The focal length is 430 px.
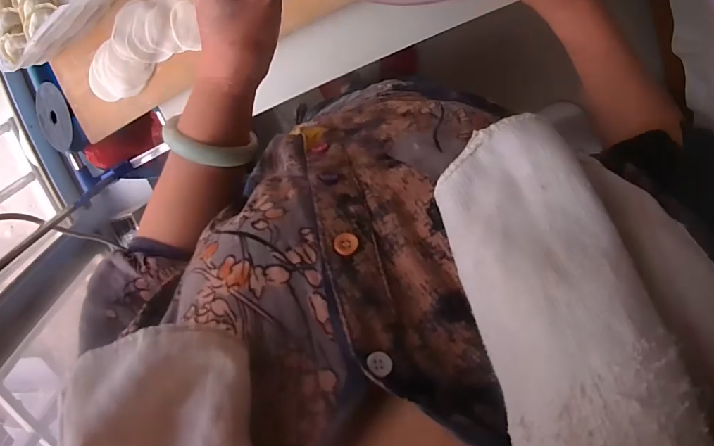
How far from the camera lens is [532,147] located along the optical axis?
0.17m

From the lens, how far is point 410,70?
45.66 inches

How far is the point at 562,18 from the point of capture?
0.893ft

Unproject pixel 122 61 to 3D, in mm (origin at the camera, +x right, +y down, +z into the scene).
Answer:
(-288, -189, 446)

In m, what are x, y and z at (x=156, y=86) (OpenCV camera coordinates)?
(-0.249, -0.163, 0.475)

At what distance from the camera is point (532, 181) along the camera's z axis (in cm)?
16.2

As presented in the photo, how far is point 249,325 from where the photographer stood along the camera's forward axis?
20.6 centimetres

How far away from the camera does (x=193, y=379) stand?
174mm

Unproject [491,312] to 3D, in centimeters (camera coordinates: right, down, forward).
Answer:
(4.8, 3.3, 14.9)

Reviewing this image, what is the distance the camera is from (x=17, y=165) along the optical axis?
5.165ft

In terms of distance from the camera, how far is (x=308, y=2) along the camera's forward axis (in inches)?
17.01

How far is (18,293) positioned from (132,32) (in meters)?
0.41

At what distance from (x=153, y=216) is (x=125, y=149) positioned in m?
0.34

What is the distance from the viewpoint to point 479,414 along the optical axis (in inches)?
5.95
